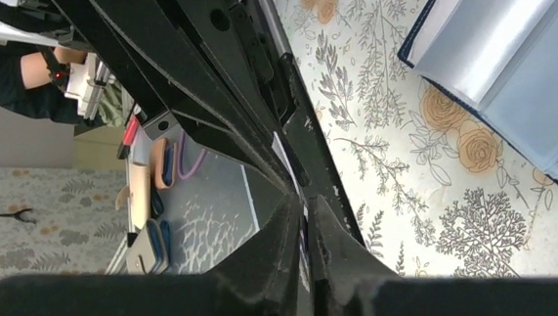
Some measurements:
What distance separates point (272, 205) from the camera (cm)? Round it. about 43 centimetres
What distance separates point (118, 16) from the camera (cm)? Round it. about 17 centimetres
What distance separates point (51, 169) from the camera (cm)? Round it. about 231 centimetres
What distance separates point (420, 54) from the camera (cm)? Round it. about 29 centimetres
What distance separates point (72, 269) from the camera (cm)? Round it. about 201 centimetres
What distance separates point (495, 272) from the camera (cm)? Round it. about 23 centimetres
